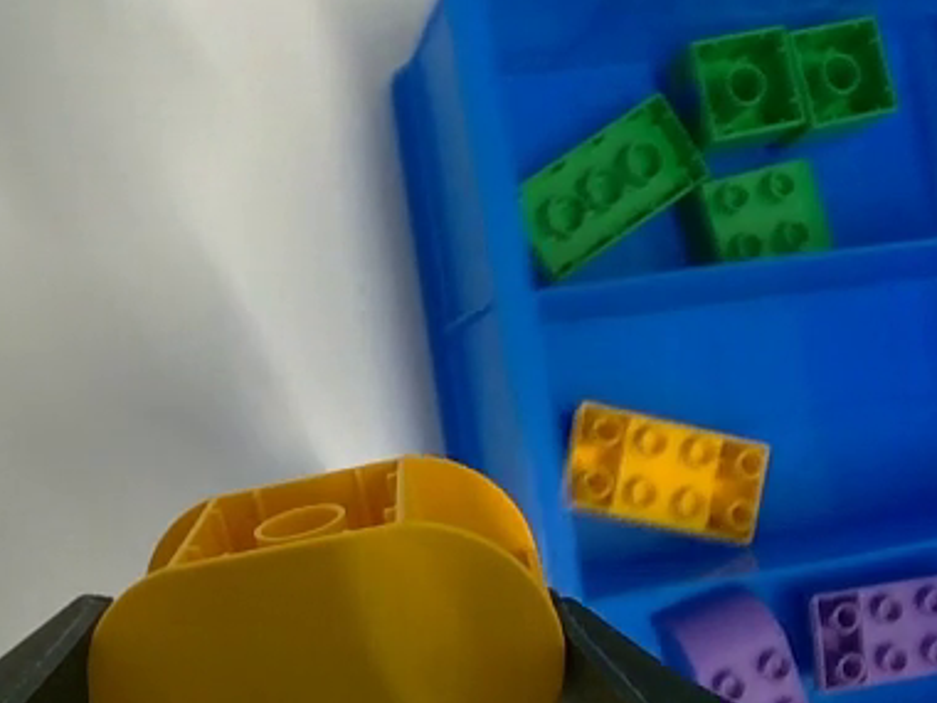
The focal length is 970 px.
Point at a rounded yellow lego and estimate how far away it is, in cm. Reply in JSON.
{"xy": [339, 640], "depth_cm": 12.0}
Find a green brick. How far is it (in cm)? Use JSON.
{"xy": [639, 161], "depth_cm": 30.9}
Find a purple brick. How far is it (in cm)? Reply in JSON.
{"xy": [925, 627], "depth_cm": 30.8}
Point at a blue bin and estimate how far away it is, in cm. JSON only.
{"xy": [920, 368], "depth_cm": 33.0}
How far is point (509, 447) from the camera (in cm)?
24.5
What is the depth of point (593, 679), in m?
0.11
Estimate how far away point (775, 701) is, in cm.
30.1
